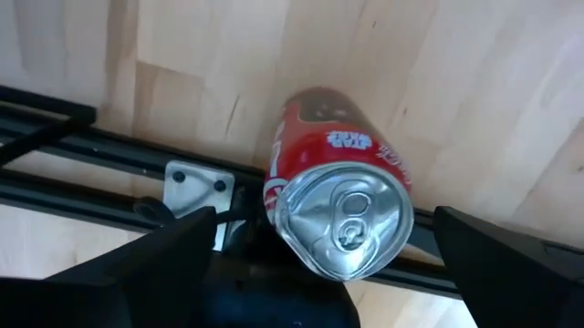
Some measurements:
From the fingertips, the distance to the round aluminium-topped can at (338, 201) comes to 0.4 in.
